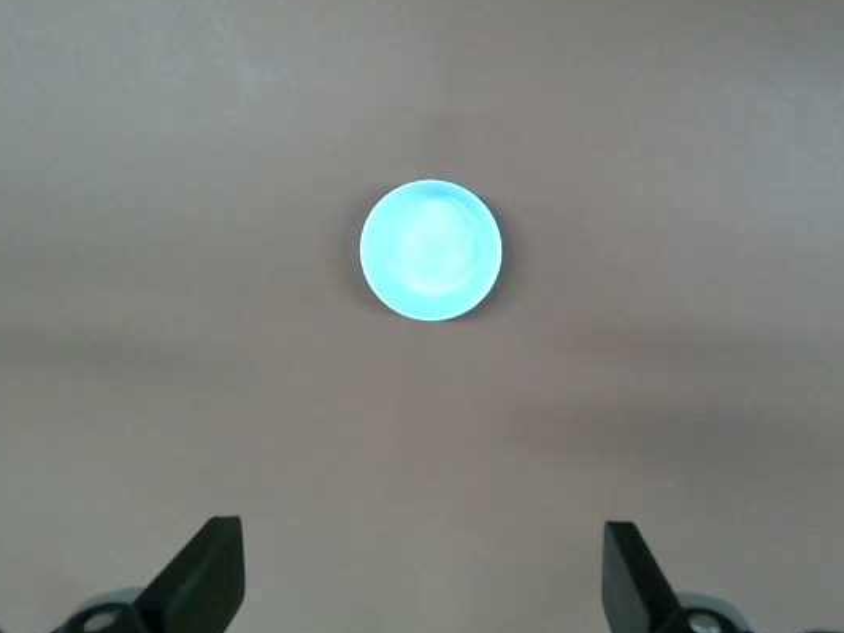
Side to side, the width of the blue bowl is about 12.4 cm.
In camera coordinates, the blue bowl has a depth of 56.0 cm.
